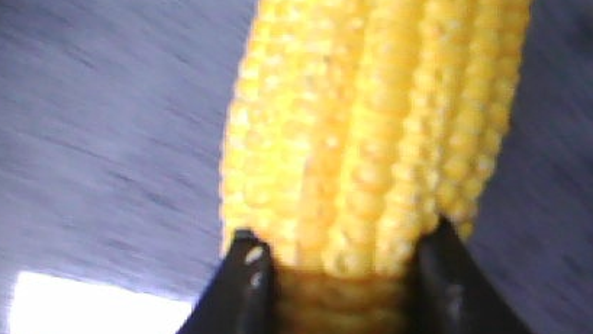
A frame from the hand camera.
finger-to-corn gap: 0.035 meters
